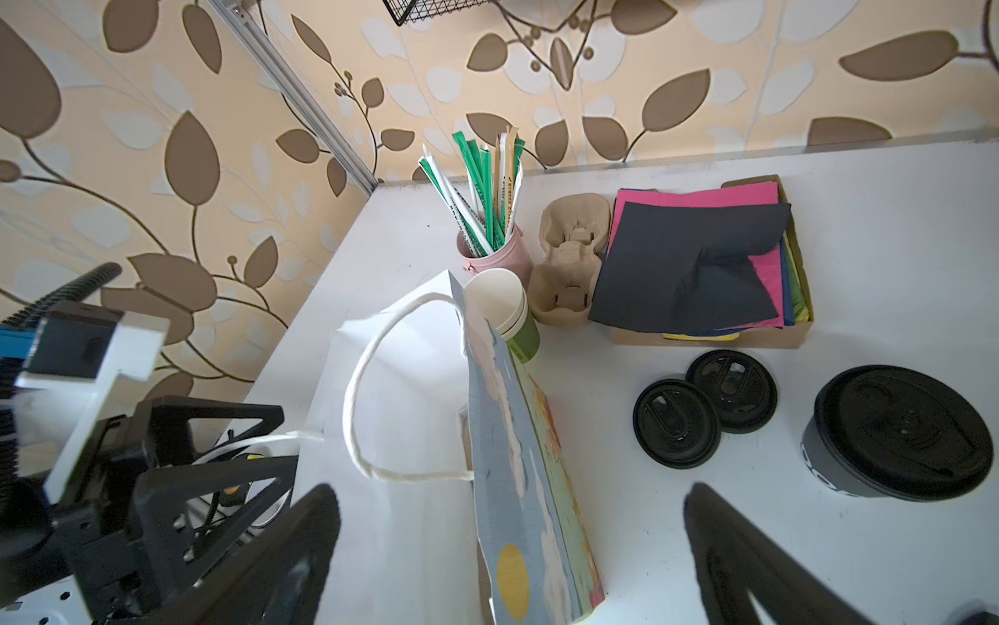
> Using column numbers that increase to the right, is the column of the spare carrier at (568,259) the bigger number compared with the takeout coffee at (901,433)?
no
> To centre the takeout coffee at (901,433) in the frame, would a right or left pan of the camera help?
right
